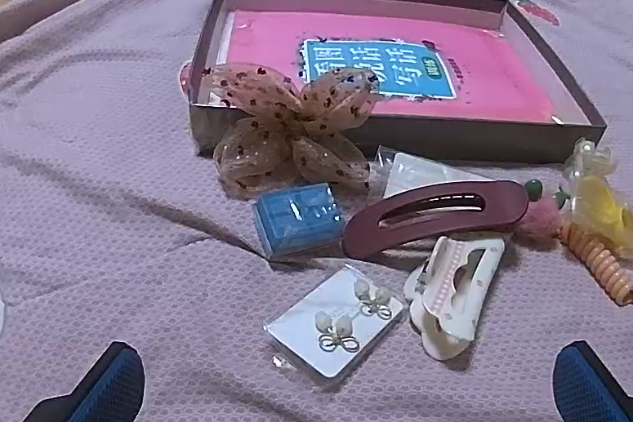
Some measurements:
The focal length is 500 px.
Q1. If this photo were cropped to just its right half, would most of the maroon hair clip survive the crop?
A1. yes

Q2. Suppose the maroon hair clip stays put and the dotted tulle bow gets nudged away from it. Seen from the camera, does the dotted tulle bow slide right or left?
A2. left

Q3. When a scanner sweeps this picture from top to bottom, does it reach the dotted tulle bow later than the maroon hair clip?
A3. no

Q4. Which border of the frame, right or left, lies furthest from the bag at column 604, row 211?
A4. left

